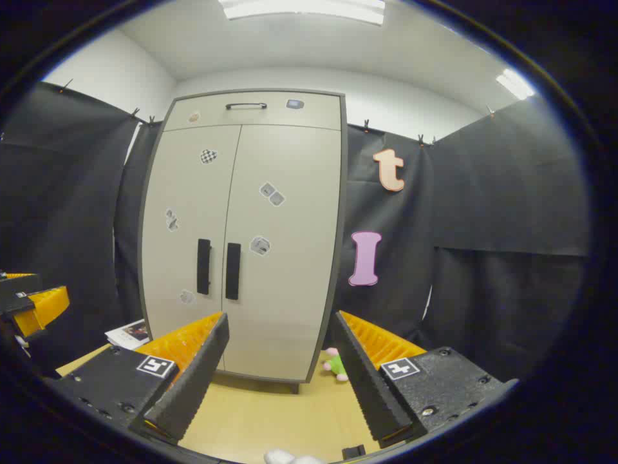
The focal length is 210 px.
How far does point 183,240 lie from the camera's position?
43.6 cm

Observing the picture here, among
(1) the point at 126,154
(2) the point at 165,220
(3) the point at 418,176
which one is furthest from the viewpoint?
(3) the point at 418,176

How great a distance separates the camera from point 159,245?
0.426 metres

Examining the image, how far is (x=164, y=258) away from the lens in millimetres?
429

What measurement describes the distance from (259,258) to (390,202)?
87.7 centimetres

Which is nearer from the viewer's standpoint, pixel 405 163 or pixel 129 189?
pixel 129 189

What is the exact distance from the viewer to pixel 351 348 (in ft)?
0.347

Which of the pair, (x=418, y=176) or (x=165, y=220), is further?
(x=418, y=176)

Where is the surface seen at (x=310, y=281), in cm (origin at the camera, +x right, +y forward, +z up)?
(0.6, 46.6, -12.9)

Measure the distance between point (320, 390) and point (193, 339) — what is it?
2.664 ft

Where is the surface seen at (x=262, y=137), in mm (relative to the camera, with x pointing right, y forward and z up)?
(-108, 461, 271)

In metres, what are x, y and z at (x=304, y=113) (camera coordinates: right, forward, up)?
(0.001, 0.478, 0.365)

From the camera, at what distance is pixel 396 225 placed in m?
1.070

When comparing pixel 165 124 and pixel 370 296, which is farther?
pixel 370 296

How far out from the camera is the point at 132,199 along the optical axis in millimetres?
788

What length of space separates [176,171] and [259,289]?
0.403m

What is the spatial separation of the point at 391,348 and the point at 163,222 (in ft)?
1.775

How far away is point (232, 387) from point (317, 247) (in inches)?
27.36

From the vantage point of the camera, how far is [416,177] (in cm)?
109.7

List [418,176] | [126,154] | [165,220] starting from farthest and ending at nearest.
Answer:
[418,176], [126,154], [165,220]

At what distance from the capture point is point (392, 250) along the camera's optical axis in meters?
1.064

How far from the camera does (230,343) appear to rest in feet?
1.532

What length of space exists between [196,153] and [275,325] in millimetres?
546
